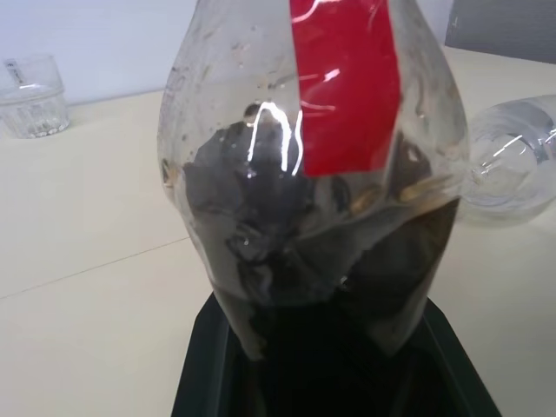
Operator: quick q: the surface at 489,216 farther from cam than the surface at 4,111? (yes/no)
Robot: No.
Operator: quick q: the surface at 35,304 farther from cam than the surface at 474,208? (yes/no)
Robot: No.
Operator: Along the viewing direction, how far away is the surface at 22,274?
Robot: 205 millimeters.
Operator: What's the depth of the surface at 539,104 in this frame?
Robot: 204 millimeters.
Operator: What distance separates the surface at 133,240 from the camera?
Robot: 228 millimeters.
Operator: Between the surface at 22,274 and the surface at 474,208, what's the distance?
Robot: 291 millimeters.
